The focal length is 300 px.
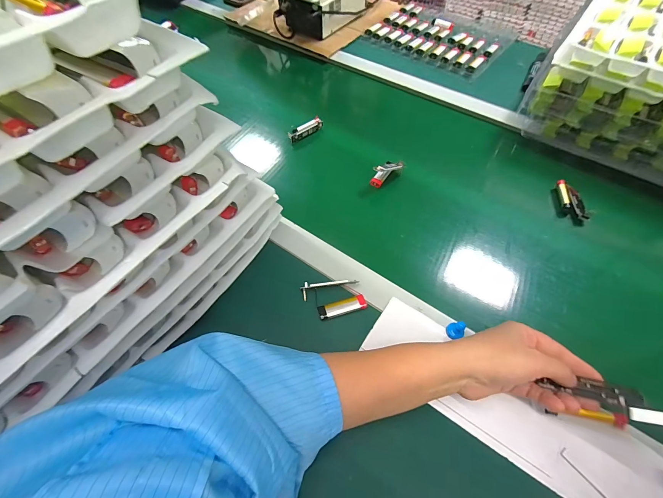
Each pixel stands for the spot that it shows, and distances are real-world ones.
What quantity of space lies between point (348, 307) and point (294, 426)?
0.141m

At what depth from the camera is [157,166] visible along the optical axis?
227 mm

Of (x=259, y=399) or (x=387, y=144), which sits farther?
(x=387, y=144)

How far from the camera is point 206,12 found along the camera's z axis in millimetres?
805

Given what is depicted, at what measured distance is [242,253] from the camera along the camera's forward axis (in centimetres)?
34.0

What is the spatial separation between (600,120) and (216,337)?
64.0 cm

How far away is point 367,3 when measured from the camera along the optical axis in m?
0.809

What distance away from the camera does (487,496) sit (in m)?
0.265

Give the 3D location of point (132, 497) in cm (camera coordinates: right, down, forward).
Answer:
(-9.3, 11.6, 14.1)

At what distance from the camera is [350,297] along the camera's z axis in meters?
0.356

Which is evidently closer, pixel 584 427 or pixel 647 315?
pixel 584 427

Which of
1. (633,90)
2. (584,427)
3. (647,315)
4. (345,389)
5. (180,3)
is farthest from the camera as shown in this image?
(180,3)

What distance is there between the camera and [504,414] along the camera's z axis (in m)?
0.293

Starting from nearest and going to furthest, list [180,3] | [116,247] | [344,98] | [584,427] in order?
1. [116,247]
2. [584,427]
3. [180,3]
4. [344,98]

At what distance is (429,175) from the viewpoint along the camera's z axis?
1.354 meters

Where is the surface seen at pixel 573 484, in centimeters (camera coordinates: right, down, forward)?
(21.4, 20.8, 26.7)

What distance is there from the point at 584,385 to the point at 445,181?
1.163 m

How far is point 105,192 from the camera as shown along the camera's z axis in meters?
0.217

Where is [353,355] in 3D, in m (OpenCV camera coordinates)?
(0.019, 0.093, 0.262)

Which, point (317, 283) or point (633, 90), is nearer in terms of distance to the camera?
point (317, 283)

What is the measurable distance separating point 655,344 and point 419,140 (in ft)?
3.276

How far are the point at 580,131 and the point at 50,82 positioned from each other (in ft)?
2.203

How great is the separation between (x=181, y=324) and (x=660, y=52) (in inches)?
28.97
